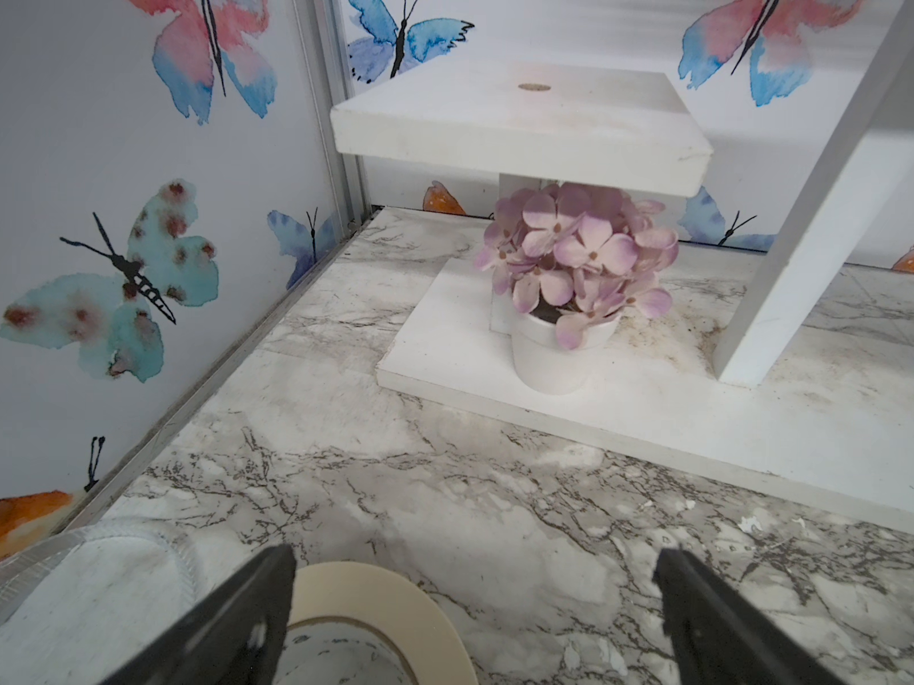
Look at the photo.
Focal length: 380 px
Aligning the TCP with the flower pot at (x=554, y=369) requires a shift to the right.
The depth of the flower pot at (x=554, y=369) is 22.7 cm.
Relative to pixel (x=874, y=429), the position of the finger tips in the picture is lower.
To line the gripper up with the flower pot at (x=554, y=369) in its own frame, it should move 4.8 cm right and 2.5 cm down.
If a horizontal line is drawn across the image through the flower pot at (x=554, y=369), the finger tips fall below it.
